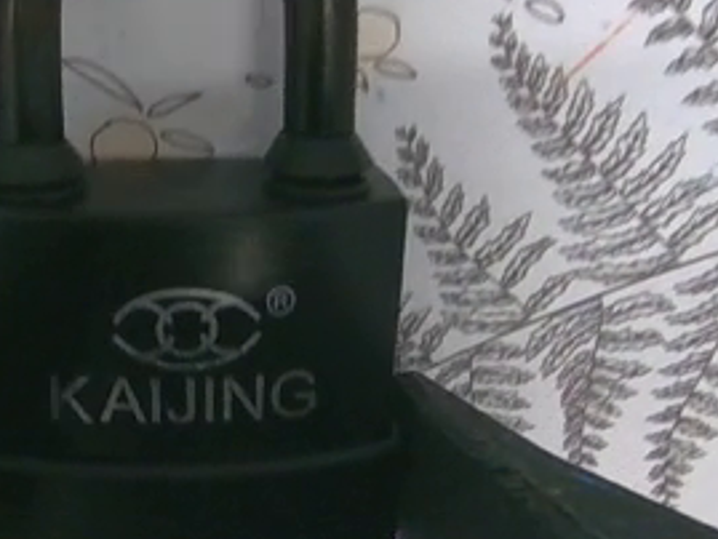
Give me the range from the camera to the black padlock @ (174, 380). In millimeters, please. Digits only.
118
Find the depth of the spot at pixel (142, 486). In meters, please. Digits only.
0.120
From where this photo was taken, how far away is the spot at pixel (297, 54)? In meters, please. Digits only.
0.120
